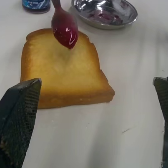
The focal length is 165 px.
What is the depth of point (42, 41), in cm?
23.7
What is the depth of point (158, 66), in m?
0.271
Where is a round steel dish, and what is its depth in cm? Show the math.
Location: (104, 9)
Opposite edges: (71, 2), (136, 19)
Apparent size = √((136 - 71)² + (19 - 2)²) = 67 px
Physical size ≈ 13.4 cm
Distance = focal length · physical size / apparent size = 165 · 13.4 / 67 = 33.0 cm
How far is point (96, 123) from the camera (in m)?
0.191
